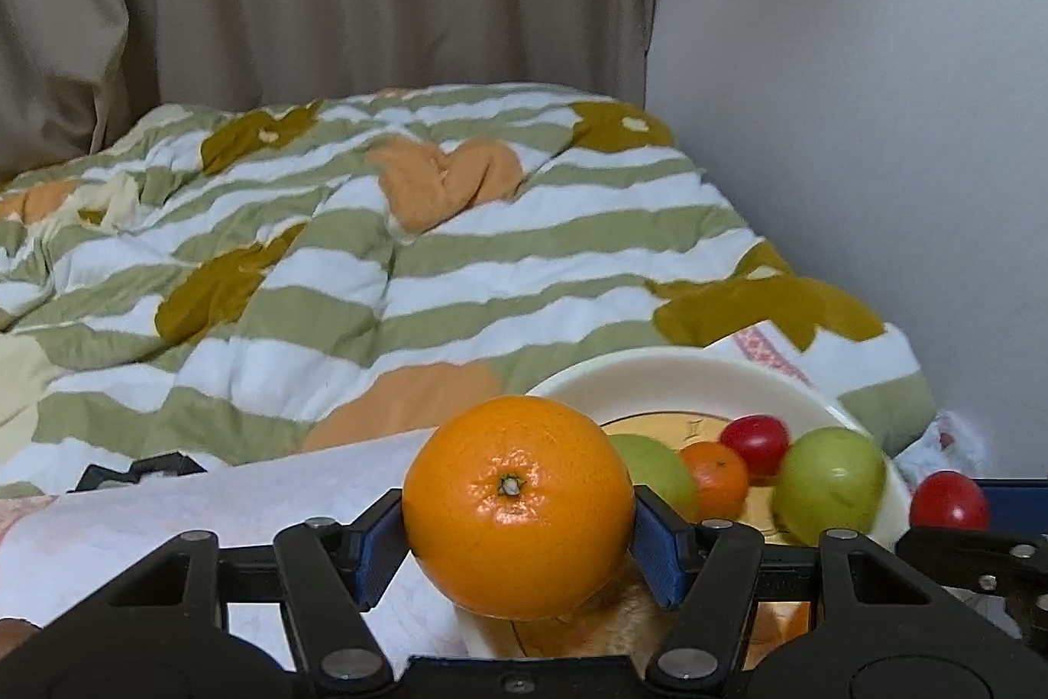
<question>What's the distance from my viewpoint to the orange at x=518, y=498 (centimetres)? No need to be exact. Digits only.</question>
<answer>12</answer>
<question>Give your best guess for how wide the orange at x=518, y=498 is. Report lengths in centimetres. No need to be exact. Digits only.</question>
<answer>5</answer>
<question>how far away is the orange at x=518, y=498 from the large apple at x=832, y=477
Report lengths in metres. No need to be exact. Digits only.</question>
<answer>0.15</answer>
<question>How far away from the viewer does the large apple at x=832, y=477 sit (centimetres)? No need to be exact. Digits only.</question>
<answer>20</answer>
